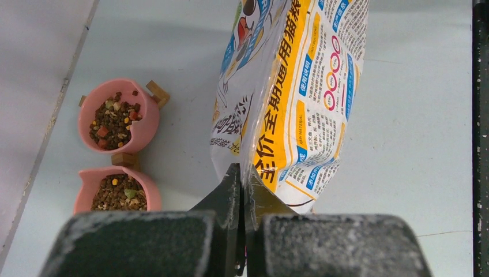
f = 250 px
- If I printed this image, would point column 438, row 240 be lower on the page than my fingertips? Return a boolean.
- true
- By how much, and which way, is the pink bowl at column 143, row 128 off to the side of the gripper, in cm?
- 15.9cm left
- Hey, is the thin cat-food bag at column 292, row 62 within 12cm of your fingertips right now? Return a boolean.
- true
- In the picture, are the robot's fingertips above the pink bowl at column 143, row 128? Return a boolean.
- false
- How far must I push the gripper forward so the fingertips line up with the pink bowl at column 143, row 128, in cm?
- approximately 18.0cm
